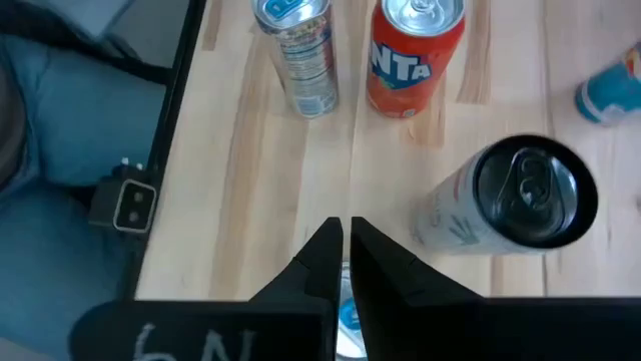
pixel x=211, y=254 distance to camera (m):
0.31
the black-topped can near x=516, y=201 distance to camera (m):
0.15
pixel x=451, y=152 distance to camera (m):
0.31
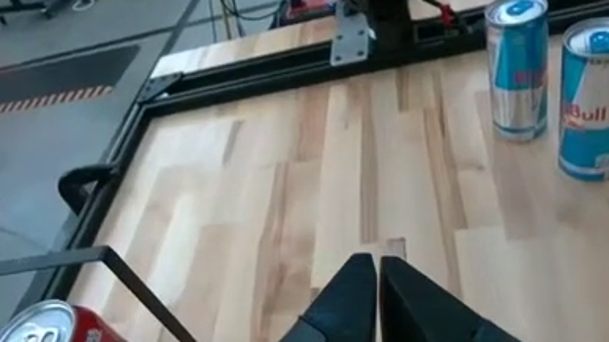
the blue-and-silver can near x=597, y=100 distance to camera (m):
0.39
pixel x=362, y=68 distance to camera (m):
0.67
the table near x=292, y=199 distance to camera (m):
0.55
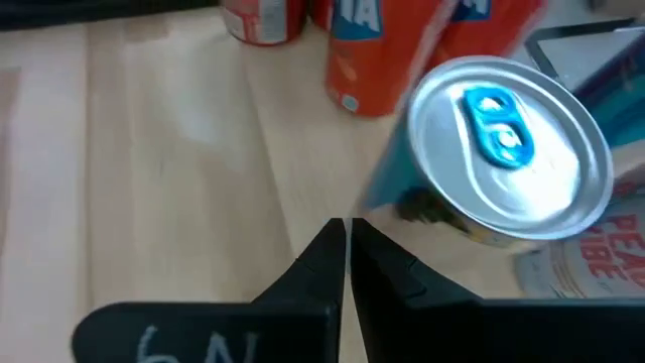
the blue-tabbed silver-topped can near x=505, y=151 distance to camera (m):
0.09
pixel x=103, y=227 distance to camera (m):
0.24
the light wood floor near x=151, y=151 distance to camera (m):
0.27
